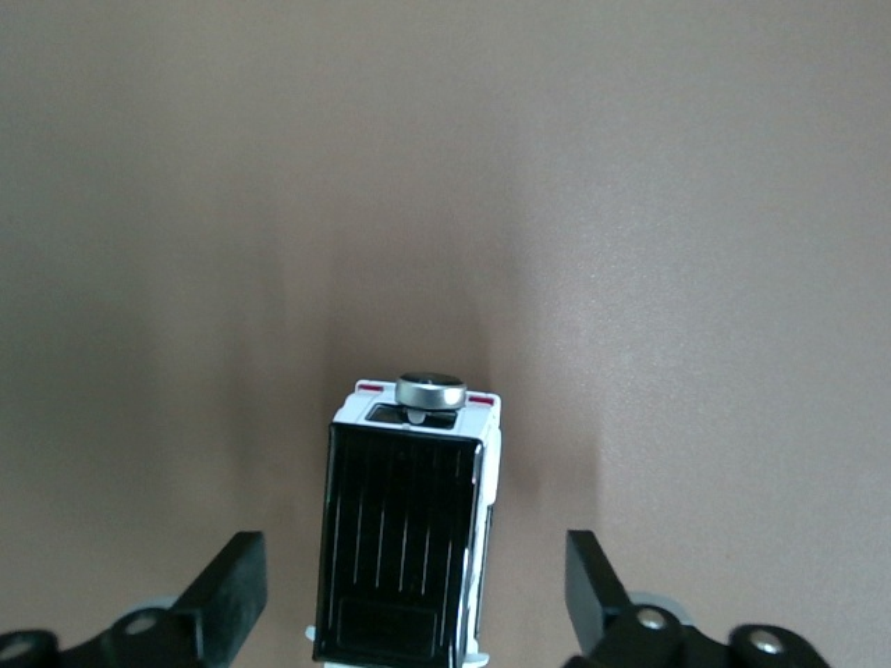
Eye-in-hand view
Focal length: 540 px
Question: What lateral correction lines the TCP up with the round silver knob at (430, 390), in inches?
Answer: I'd say 0.2 inches to the right.

